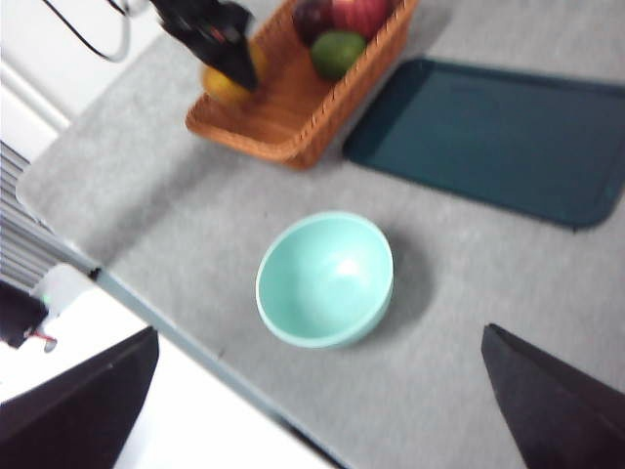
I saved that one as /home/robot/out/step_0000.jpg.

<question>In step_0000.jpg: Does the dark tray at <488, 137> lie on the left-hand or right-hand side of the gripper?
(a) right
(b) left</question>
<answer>a</answer>
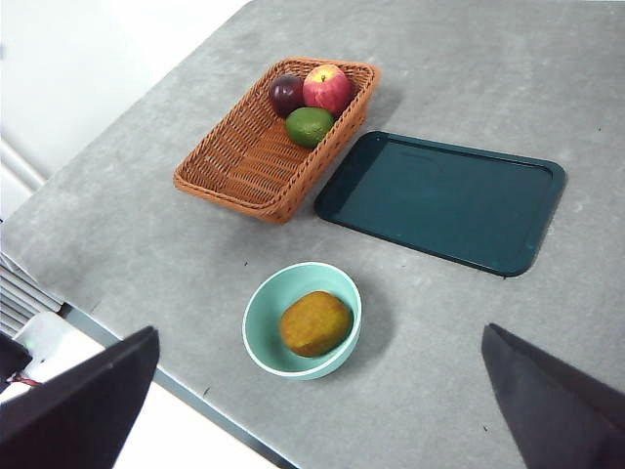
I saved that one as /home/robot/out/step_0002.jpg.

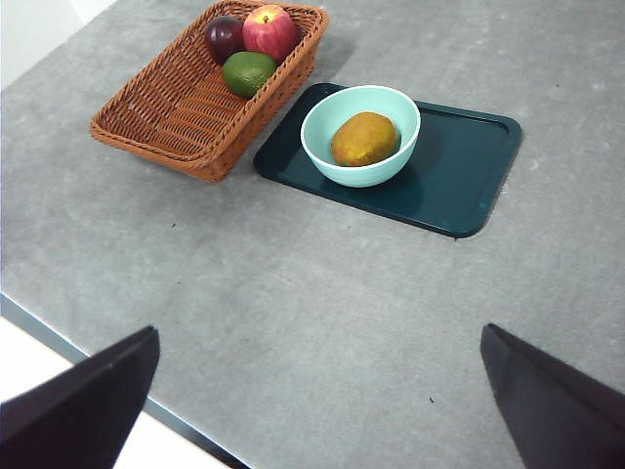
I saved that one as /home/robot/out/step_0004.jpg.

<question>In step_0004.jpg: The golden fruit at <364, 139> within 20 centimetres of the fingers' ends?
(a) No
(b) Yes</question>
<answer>a</answer>
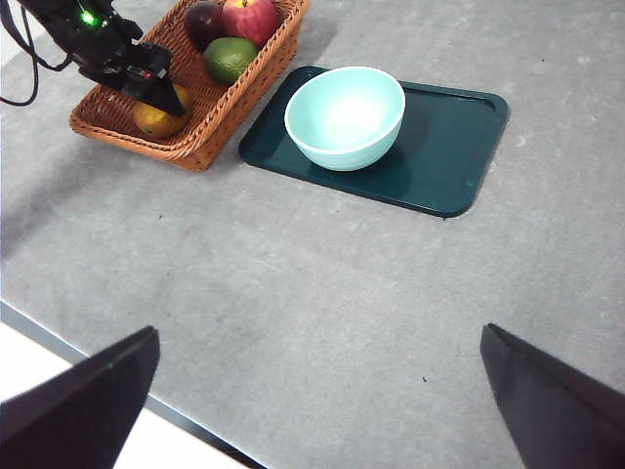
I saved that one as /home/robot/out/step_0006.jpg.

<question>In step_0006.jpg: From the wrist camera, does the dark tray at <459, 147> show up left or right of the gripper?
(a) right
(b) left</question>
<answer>a</answer>
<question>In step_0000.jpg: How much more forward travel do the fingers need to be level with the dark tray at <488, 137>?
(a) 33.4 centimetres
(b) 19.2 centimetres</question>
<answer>a</answer>
